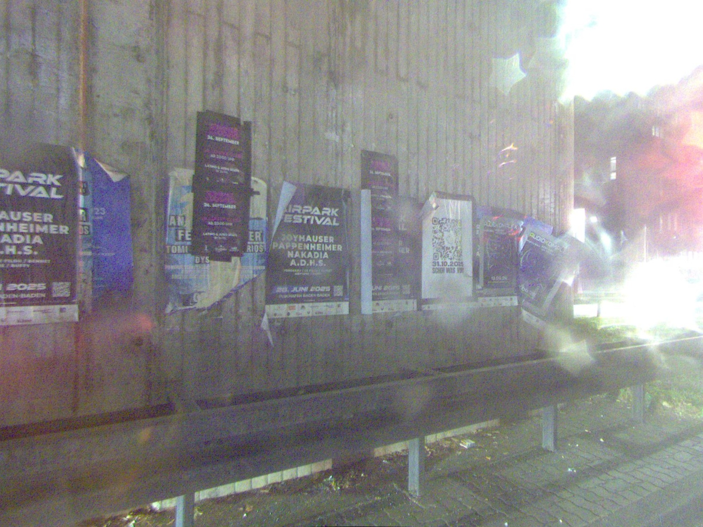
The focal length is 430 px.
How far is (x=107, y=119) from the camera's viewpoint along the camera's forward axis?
231 centimetres

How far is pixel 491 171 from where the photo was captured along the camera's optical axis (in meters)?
3.80

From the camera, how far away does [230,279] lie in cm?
262

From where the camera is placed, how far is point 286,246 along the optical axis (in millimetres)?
2804

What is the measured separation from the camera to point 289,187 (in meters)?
2.80

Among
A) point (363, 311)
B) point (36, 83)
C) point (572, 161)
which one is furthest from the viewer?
point (572, 161)

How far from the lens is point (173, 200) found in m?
2.46

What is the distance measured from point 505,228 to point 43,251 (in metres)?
3.39

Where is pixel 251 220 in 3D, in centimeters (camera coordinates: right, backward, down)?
(-61, -268, -25)

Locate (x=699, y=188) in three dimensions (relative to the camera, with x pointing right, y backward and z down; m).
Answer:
(41.22, -50.40, -8.50)

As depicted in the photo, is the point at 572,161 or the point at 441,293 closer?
the point at 441,293

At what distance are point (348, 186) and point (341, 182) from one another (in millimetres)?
63

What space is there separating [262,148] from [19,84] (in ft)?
3.94

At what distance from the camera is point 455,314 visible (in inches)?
141

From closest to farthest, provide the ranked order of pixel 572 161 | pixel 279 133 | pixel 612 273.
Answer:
1. pixel 279 133
2. pixel 572 161
3. pixel 612 273

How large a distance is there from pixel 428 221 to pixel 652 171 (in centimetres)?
5240

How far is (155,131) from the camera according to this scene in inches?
94.2

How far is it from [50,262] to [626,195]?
50020mm

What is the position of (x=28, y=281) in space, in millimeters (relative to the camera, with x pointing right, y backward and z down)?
(-1529, -2087, 82)

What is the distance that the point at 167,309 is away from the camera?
241 centimetres

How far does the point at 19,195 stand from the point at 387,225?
2.15 m

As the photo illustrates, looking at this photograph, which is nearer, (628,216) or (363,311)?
(363,311)

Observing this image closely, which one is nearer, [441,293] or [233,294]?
[233,294]
